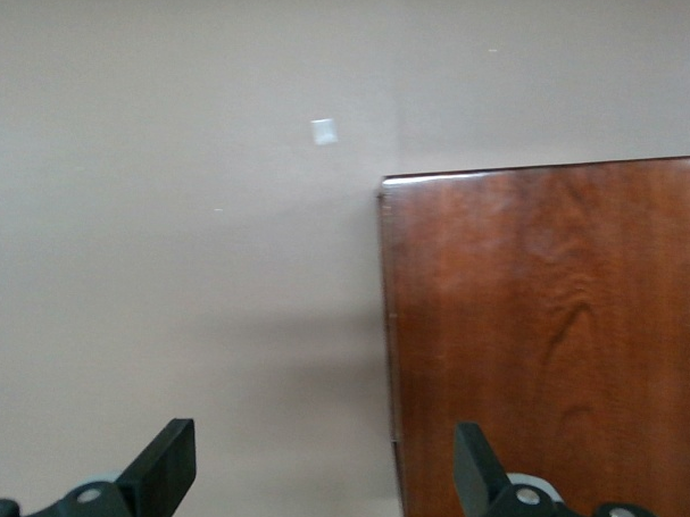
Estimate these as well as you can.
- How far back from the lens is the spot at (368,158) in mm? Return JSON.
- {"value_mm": 546}
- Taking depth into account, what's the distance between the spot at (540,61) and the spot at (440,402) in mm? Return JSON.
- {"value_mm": 423}
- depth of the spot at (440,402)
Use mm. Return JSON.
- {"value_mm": 363}
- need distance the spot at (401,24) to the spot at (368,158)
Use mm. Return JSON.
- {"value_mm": 162}
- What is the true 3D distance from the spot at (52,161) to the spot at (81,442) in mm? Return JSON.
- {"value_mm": 375}
